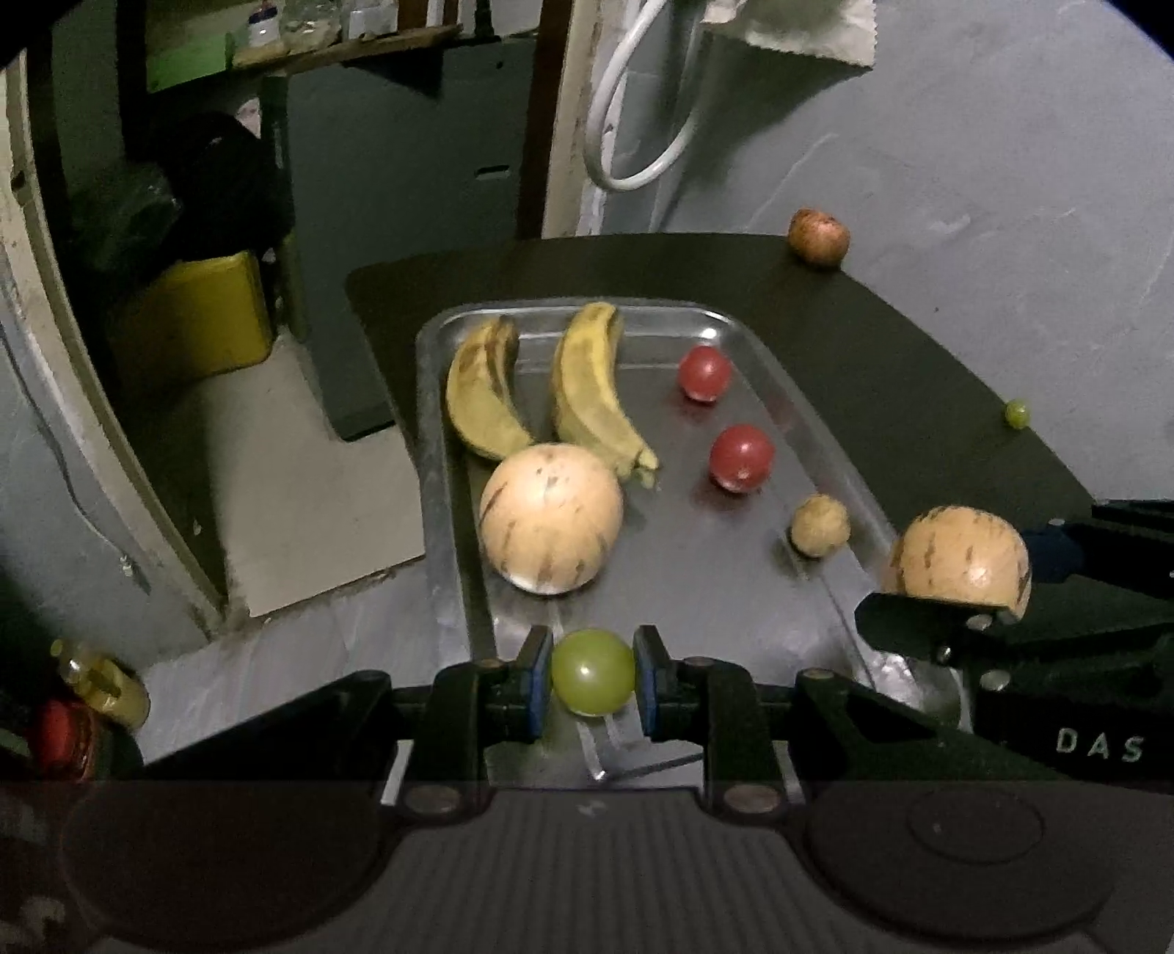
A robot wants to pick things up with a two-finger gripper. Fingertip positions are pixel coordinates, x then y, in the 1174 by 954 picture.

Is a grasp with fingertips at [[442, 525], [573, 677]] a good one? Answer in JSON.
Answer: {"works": false, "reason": "slips"}

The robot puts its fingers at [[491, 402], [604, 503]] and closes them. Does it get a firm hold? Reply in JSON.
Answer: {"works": false, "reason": "finger_hits_object"}

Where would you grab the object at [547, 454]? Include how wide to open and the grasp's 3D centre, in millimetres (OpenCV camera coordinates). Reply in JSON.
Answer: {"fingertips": [[448, 540], [646, 534]], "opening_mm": 73, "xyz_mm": [-16, 11, 197]}

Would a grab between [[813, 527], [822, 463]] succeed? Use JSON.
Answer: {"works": false, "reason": "finger_hits_object"}

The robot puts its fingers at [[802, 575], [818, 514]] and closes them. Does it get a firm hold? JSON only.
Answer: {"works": true}

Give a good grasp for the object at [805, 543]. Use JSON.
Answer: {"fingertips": [[754, 513], [865, 569]]}

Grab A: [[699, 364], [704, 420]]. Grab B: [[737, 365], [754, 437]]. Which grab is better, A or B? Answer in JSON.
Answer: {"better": "A", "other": "misses"}

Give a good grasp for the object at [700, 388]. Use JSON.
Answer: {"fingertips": [[666, 375], [732, 404]]}

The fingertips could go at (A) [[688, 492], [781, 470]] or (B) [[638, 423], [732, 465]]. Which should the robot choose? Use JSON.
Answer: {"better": "A", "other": "finger_hits_object"}

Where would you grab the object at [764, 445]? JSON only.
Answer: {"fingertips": [[685, 452], [779, 499]]}

